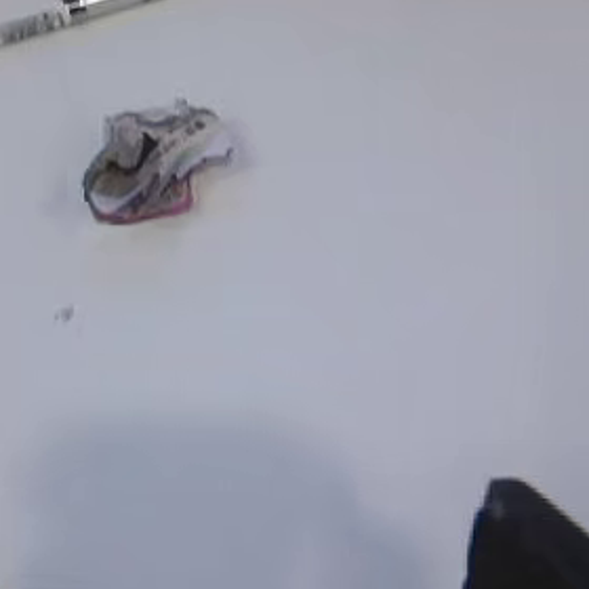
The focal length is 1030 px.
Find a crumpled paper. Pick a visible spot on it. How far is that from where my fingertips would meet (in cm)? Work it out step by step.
Where the fingertips would meet: pixel (217, 513), depth: about 12.1 cm
Crumpled paper: pixel (150, 165), depth: about 35.4 cm
Ahead = object depth - fingertip depth = 35.4 - 12.1 = 23.3 cm
Right of the fingertips: about -2.5 cm
Down from the fingertips: about -7.1 cm
Straight-line distance = sqrt(ahead^2 + right^2 + down^2) = sqrt(23.3^2 + (-2.5)^2 + (-7.1)^2) = 24.5 cm
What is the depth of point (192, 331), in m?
0.350
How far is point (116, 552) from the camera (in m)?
0.320
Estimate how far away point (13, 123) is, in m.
0.399
